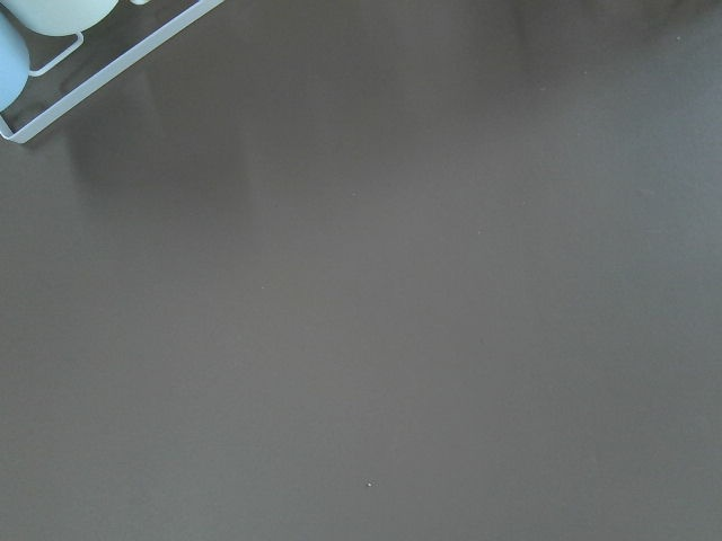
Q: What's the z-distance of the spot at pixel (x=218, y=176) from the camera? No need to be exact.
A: ~0.37 m
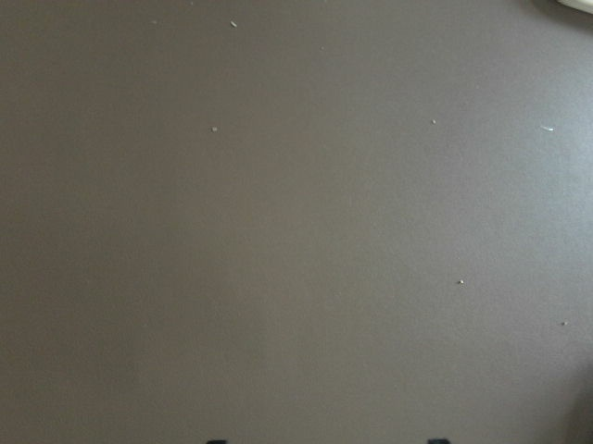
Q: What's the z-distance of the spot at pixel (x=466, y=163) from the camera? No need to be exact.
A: ~0.27 m
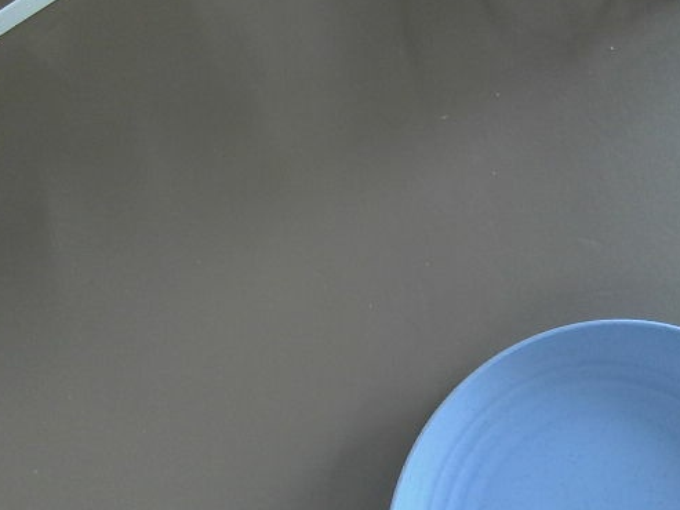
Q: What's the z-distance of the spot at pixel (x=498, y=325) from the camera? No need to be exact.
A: ~0.33 m
